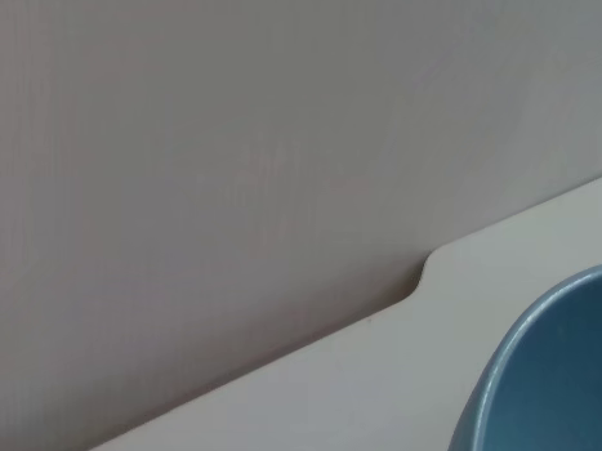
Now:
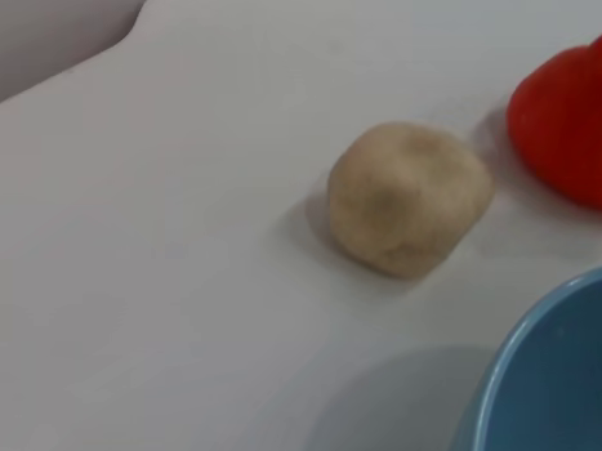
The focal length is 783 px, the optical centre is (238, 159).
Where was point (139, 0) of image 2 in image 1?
[419, 257]
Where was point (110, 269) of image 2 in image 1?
out of view
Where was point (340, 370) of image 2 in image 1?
out of view
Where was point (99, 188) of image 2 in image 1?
[404, 444]
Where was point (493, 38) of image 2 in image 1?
out of view
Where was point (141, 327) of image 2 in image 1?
out of view
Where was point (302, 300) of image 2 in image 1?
out of view
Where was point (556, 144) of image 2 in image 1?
out of view
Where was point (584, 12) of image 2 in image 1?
out of view
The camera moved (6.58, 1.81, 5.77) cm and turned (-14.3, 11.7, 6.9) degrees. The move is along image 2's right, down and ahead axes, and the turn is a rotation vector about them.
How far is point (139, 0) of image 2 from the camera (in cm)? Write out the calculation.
In image 1: (419, 257)
Lens distortion: small
With the camera's turn undone = (419, 257) rotated by (14.3, -11.7, -6.9) degrees = (254, 48)
Disparity in x = 254 − 139 = 115 px
Pixels from centre = 254 − 238 = 16 px
Depth = (focal length × move right − pixels from centre × move ahead) / disparity = (783 × 6.58 − 16 × 5.77) / 115 = (5152.14 − 92.32) / 115 = 5059.82 / 115 = 44.0 cm
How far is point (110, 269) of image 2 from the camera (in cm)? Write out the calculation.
In image 1: out of view, so can't triangulate
Estimated depth ≈ 29.7 cm
